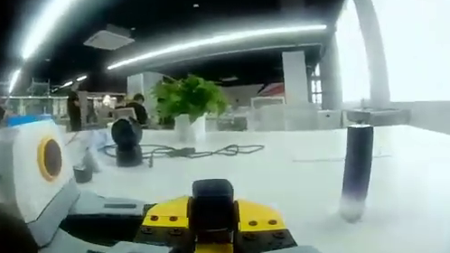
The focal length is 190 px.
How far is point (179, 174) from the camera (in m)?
0.427
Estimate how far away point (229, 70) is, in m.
5.447
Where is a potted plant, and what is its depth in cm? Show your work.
Pixel: (185, 99)
Endpoints: (172, 117), (212, 82)
Size in the image = √((212 − 172)² + (117 − 82)²) = 53 px
Physical size ≈ 24.1 cm
Depth = focal length × physical size ÷ size in the image = 190 × 24.1 ÷ 53 = 86.4 cm
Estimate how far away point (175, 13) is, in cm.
302.6
